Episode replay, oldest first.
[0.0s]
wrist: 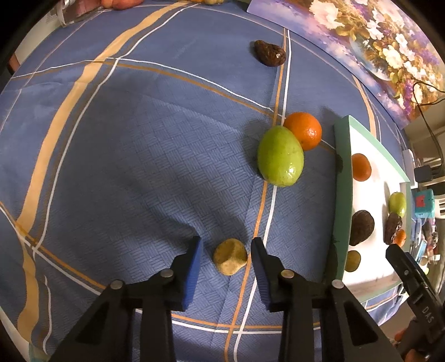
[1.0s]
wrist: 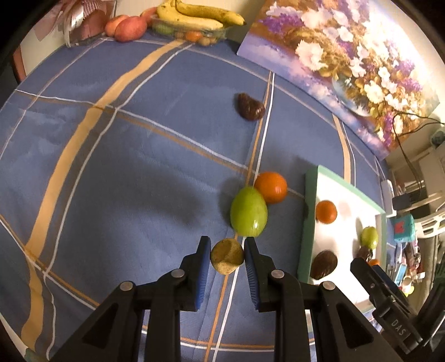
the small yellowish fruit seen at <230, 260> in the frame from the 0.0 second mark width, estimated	25 mm
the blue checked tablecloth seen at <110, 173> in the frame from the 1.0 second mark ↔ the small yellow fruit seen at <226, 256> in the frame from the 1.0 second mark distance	141 mm
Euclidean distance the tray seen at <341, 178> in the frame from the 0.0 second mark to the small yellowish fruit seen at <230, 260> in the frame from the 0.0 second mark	145 mm
